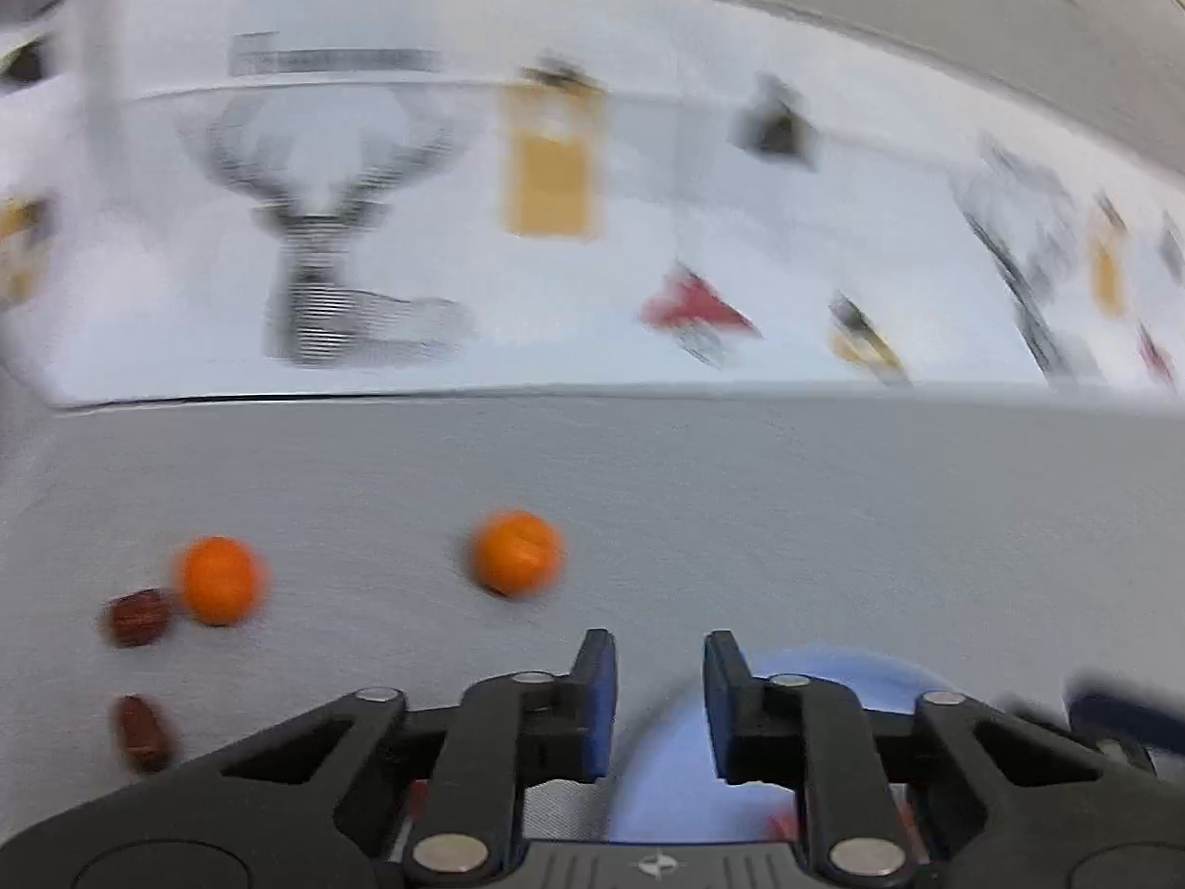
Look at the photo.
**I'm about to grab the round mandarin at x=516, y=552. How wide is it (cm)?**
4 cm

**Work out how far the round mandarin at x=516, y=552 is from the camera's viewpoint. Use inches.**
12 in

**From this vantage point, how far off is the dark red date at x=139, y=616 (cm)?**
23 cm

